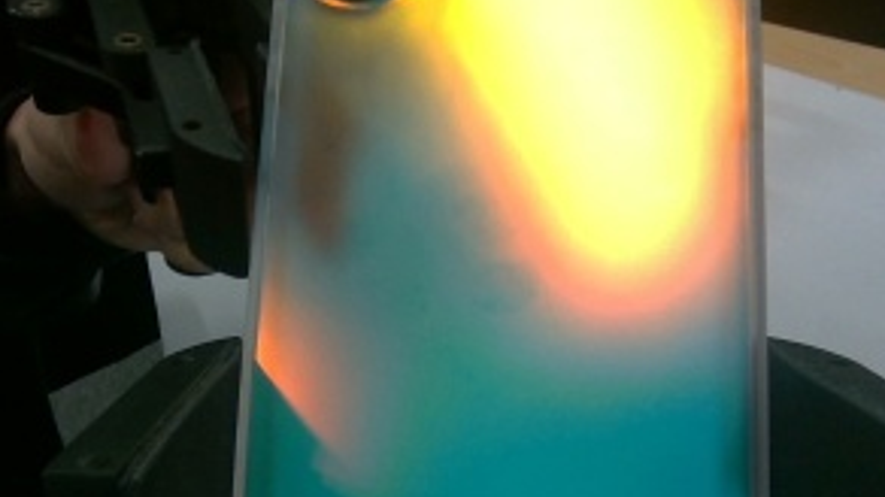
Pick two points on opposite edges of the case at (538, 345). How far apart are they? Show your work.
True span ≈ 6.3 cm
Edges: (250, 345), (765, 345)
Apparent span = 765 - 250 = 515 px
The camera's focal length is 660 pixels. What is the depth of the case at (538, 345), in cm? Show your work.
Depth = focal length * true span / apparent span = 660 * 6.3 / 515 = 8.1 cm
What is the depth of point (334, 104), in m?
0.085
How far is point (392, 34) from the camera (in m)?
0.085
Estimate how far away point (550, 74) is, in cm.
8.3
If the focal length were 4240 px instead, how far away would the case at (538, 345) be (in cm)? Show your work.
Depth = focal length * true span / apparent span = 4240 * 6.3 / 515 = 51.9 cm
